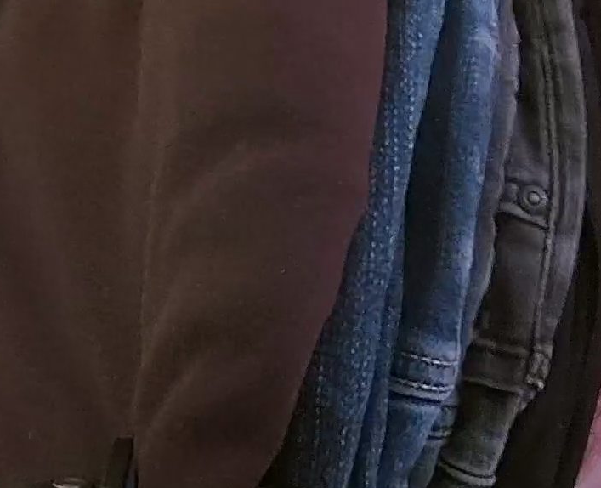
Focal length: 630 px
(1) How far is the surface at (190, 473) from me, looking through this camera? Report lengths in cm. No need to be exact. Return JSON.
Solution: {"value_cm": 9}
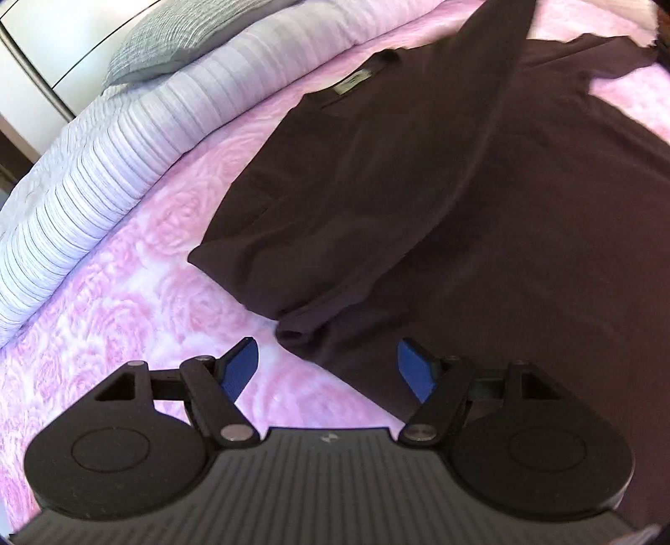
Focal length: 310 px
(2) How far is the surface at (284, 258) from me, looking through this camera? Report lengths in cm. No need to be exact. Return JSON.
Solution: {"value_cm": 25}
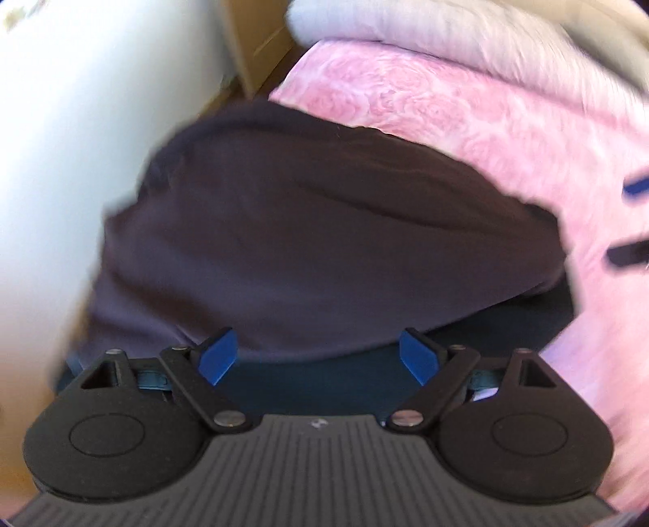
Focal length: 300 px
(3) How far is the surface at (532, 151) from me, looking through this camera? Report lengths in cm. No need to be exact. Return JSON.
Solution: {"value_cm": 38}
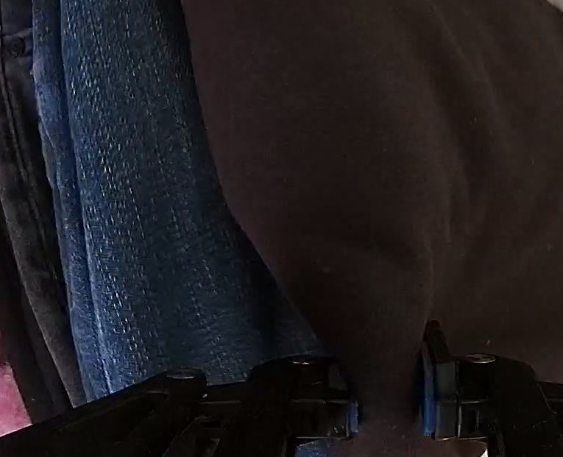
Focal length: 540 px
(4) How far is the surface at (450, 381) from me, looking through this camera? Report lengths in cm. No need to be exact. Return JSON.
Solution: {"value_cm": 10}
